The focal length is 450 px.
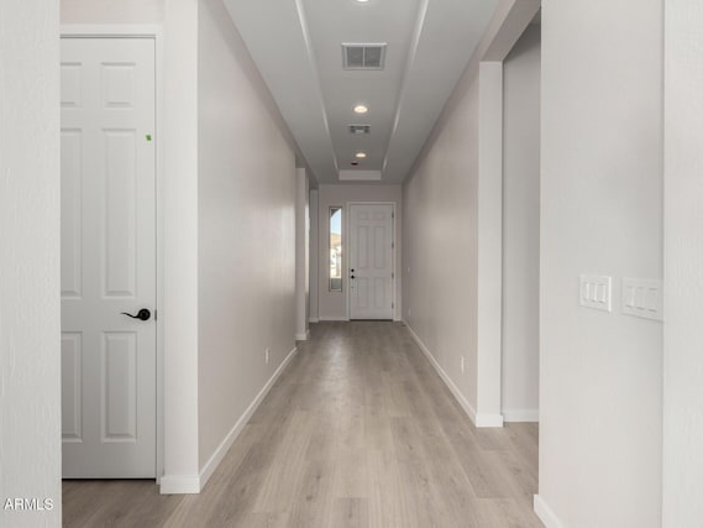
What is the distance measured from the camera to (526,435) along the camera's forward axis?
293 cm

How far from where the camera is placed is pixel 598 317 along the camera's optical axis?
4.95 feet

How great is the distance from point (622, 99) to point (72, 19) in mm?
2521

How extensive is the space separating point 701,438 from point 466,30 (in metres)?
2.66

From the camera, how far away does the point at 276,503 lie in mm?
2096

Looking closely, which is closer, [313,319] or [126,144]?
[126,144]

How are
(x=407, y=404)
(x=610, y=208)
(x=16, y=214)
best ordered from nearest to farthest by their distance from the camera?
(x=16, y=214), (x=610, y=208), (x=407, y=404)

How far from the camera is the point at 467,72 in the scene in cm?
339

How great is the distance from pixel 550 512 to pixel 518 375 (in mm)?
1398

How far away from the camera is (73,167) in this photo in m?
2.32

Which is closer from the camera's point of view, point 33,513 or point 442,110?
point 33,513

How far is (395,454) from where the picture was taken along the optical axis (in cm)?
263

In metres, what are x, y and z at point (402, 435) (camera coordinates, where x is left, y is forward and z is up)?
(-0.33, 2.92, -1.11)

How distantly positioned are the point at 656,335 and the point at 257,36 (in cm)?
283

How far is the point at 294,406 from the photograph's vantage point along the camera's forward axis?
3571 mm

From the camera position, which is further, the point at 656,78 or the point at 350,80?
the point at 350,80

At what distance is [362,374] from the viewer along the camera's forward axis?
4.61m

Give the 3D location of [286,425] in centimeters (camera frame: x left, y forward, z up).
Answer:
(45, 312, -111)

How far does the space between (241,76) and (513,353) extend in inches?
105

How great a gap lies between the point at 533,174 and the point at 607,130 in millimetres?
1800

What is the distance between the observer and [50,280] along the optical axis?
0.95 metres

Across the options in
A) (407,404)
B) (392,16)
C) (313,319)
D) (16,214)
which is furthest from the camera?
(313,319)

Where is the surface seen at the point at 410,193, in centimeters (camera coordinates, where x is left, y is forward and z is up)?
(-98, 741, 116)
